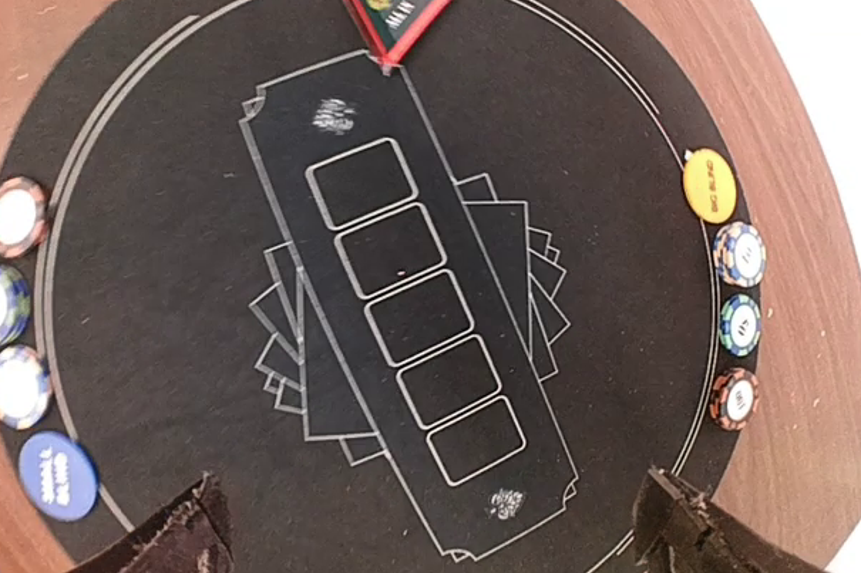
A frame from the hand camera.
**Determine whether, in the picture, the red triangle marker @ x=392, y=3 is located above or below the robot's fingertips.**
above

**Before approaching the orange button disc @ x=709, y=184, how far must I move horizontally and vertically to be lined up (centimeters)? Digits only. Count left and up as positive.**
[-18.1, 1.7]

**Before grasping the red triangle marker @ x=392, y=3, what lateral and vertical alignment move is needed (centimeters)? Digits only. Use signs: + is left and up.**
[2.3, 11.6]

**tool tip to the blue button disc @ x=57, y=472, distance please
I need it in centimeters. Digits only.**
21.7

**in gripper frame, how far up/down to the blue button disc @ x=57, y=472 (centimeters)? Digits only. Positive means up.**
-8.6

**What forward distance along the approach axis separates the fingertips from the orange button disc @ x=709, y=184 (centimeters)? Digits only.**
21.2

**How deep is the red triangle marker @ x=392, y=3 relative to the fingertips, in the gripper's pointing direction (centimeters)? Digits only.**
21.0

